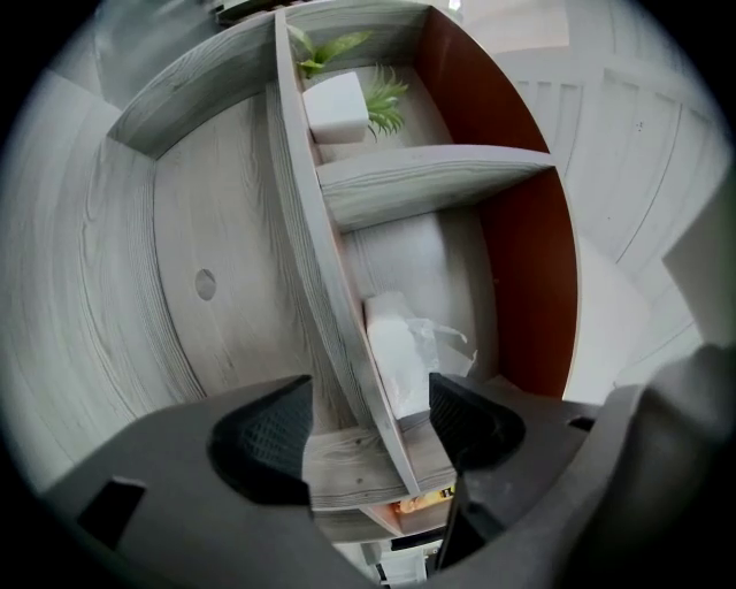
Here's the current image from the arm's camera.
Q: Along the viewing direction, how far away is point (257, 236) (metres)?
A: Around 0.21 m
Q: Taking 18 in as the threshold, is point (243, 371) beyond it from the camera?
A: No
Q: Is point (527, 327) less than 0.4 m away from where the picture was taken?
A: Yes
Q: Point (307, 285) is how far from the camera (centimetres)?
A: Around 22 cm
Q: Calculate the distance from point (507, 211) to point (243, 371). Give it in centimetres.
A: Around 44 cm
